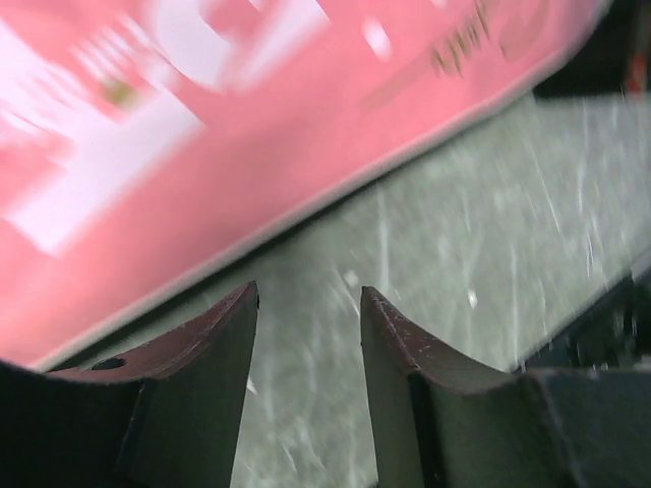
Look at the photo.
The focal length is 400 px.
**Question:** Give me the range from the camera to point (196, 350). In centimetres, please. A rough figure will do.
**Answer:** 8 centimetres.

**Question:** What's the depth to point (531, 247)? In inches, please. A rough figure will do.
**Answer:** 13 inches.

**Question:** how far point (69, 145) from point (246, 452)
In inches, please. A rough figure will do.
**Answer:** 7 inches.

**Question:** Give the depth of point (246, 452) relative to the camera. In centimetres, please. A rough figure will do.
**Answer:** 23 centimetres.

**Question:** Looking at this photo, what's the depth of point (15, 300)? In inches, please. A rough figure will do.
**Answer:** 6 inches.

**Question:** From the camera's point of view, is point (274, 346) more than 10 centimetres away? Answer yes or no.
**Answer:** Yes.

